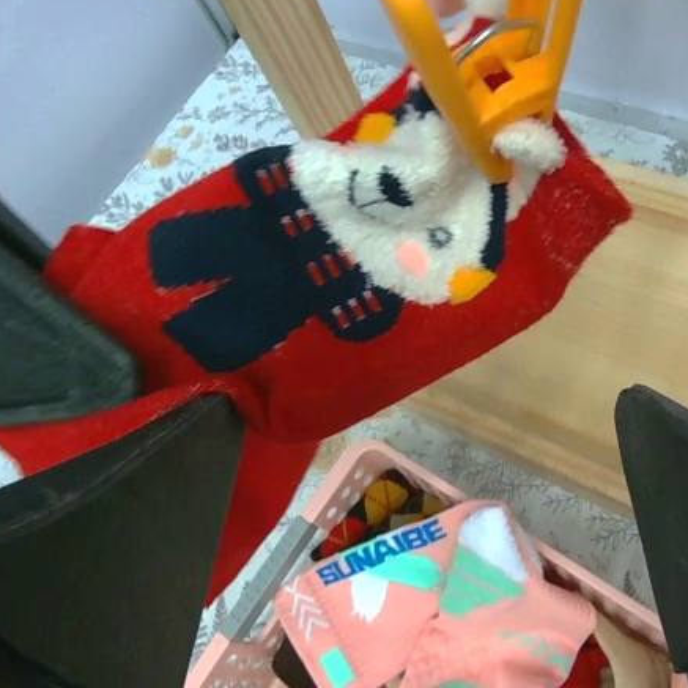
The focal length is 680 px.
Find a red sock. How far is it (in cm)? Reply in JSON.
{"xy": [247, 310], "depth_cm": 13.8}
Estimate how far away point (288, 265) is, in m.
0.135
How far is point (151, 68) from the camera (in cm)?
76.2
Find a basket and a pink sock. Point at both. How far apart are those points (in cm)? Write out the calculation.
Basket: at (345, 487), depth ≈ 43.0 cm
Pink sock: at (503, 639), depth ≈ 39.7 cm
Offset across the image ≈ 12.6 cm
Depth offset = 43.0 - 39.7 = 3.3 cm
Distance = sqrt(offset across the image^2 + depth offset^2) = sqrt(12.6^2 + 3.3^2) = 13.0 cm
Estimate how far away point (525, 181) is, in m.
0.125
